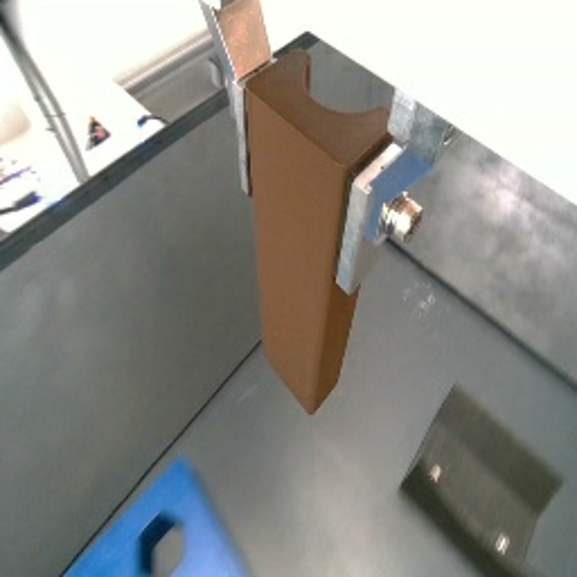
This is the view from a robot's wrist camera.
**Question:** Looking at this photo, what's the depth of point column 438, row 224, in mm? Use a full sentence.
**Answer:** Seen from the camera, point column 438, row 224 lies at a depth of 506mm.

**Question:** Looking at this photo, what's the depth of point column 95, row 427, in mm? Use a full sentence.
**Answer:** Seen from the camera, point column 95, row 427 lies at a depth of 356mm.

**Question:** Looking at this photo, what's the depth of point column 125, row 291, in mm? Use a full sentence.
**Answer:** Seen from the camera, point column 125, row 291 lies at a depth of 369mm.

**Question:** Looking at this photo, what's the depth of point column 361, row 147, in mm? Use a full sentence.
**Answer:** Seen from the camera, point column 361, row 147 lies at a depth of 109mm.

**Question:** Looking at this photo, what's the depth of point column 50, row 242, in mm? Use a full sentence.
**Answer:** Seen from the camera, point column 50, row 242 lies at a depth of 332mm.

**Question:** Looking at this photo, what's the depth of point column 303, row 456, in mm? Use a full sentence.
**Answer:** Seen from the camera, point column 303, row 456 lies at a depth of 400mm.

